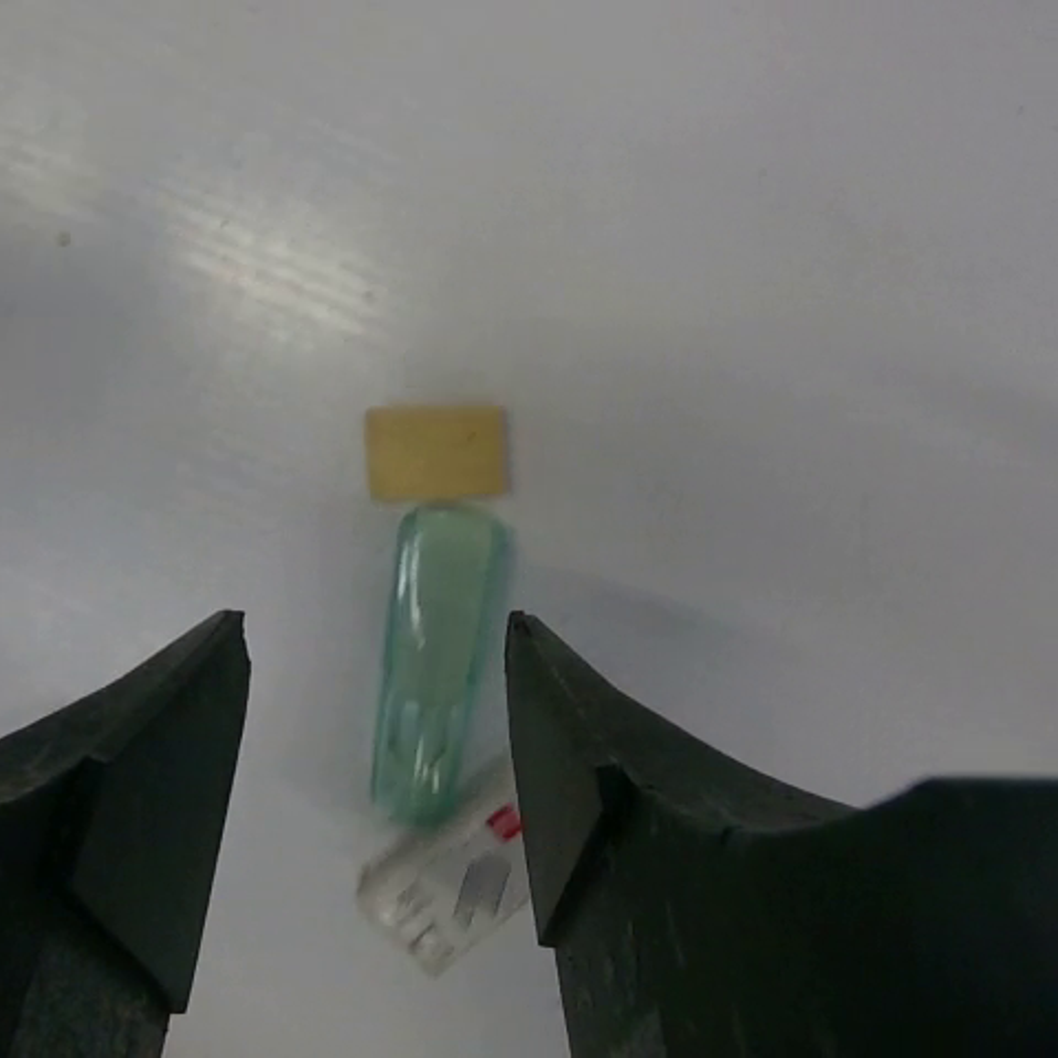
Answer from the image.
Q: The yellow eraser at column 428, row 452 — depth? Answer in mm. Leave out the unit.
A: 206
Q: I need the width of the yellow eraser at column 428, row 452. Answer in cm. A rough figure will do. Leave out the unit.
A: 2
